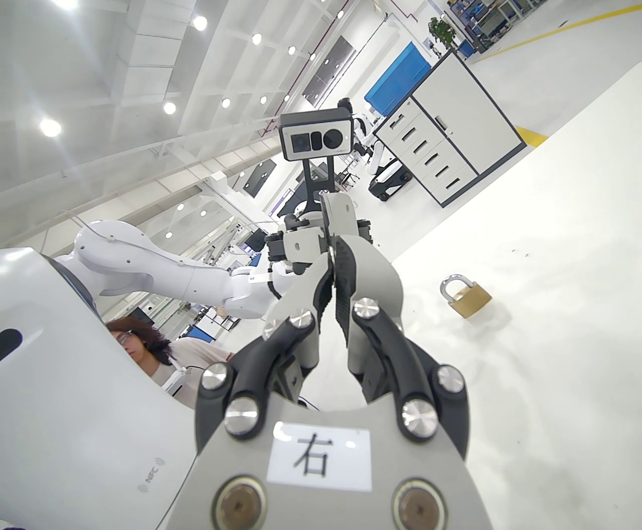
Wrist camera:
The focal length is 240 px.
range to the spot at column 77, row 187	125.2 inches
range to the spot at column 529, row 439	6.9 inches
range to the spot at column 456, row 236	17.7 inches
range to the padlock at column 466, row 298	11.9 inches
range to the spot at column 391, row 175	124.8 inches
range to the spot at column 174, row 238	205.2 inches
